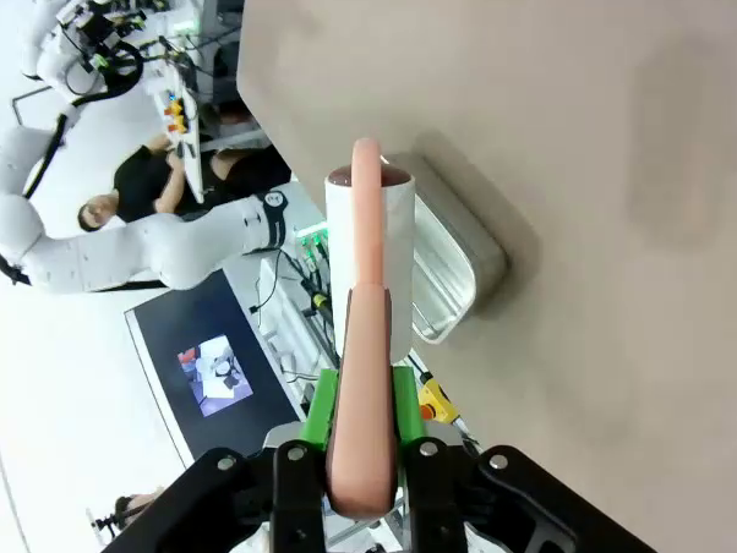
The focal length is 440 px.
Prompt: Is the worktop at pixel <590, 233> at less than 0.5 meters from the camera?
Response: yes

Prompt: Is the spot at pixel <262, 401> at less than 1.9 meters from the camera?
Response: yes

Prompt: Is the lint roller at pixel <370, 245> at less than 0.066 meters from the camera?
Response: no

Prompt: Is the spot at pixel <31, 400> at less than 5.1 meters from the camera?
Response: yes

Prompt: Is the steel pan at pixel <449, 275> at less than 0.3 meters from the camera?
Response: no

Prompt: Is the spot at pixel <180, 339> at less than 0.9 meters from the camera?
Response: no

